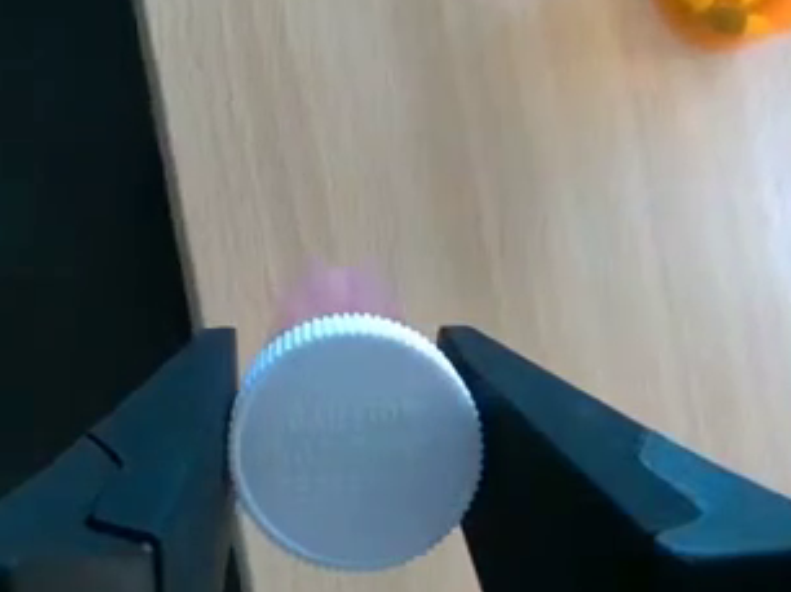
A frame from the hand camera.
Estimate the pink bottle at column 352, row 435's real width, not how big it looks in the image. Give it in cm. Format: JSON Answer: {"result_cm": 3}
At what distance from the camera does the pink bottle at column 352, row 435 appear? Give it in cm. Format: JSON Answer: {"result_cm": 9}
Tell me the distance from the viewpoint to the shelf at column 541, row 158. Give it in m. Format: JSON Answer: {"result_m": 0.19}
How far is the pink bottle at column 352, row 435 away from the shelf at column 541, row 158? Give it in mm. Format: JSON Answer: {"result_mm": 122}
